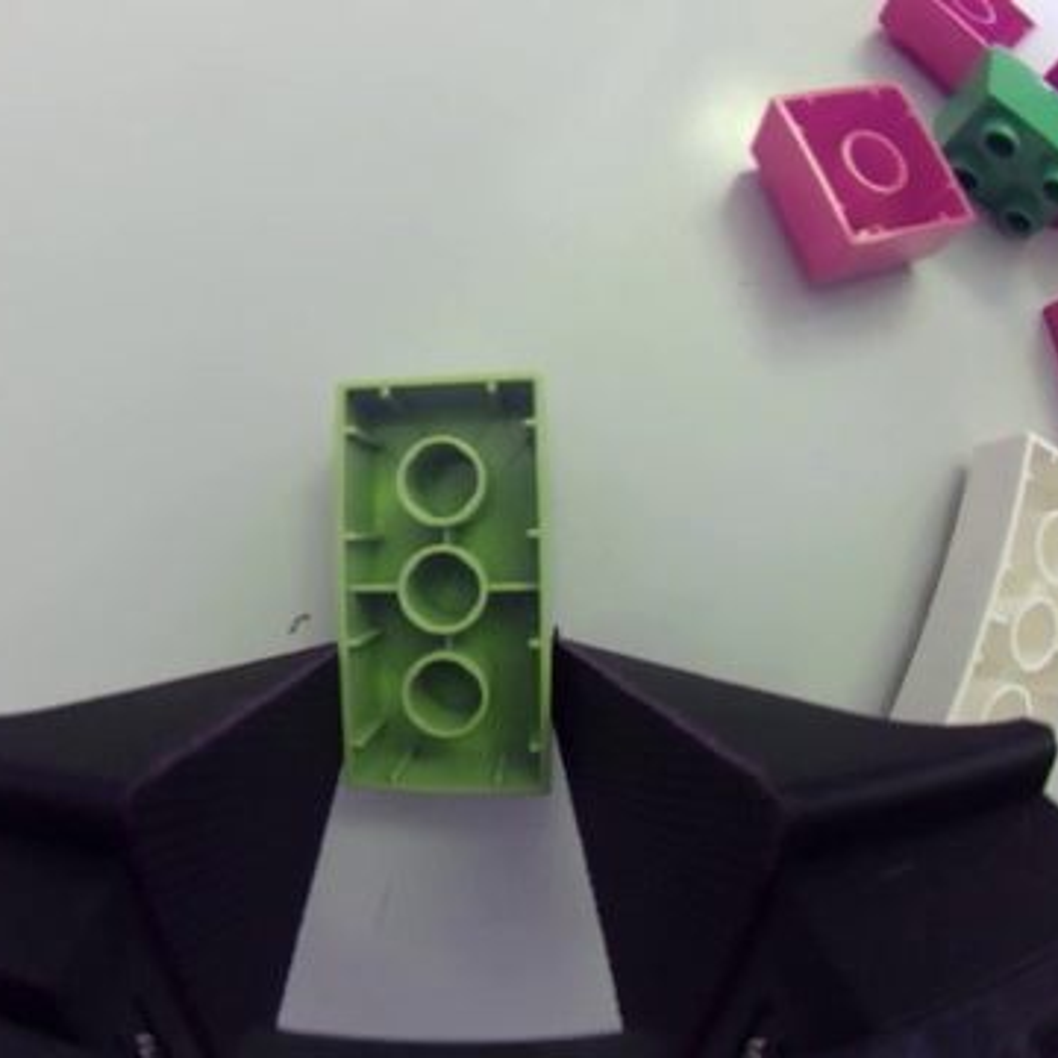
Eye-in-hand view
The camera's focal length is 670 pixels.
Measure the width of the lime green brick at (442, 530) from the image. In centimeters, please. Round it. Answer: about 3 centimeters
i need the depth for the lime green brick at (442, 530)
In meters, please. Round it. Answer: about 0.10 meters
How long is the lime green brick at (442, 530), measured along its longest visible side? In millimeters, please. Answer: about 62 millimeters
